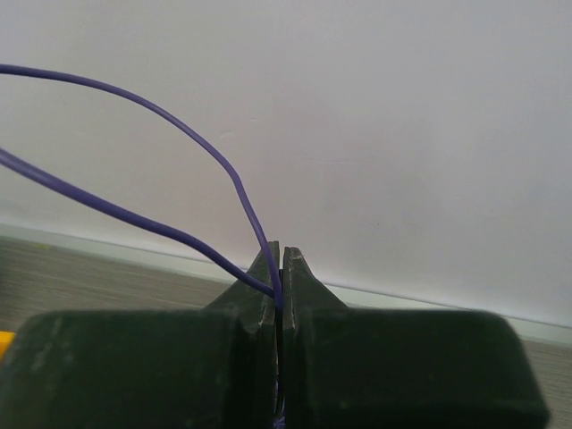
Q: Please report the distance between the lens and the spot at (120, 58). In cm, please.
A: around 29.8 centimeters
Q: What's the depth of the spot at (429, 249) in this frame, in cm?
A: around 38.4 centimeters
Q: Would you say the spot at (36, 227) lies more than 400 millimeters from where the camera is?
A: yes
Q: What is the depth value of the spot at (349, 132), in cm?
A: around 30.0 centimeters
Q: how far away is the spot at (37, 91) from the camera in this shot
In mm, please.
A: around 346 millimeters
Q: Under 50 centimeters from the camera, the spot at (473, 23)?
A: yes
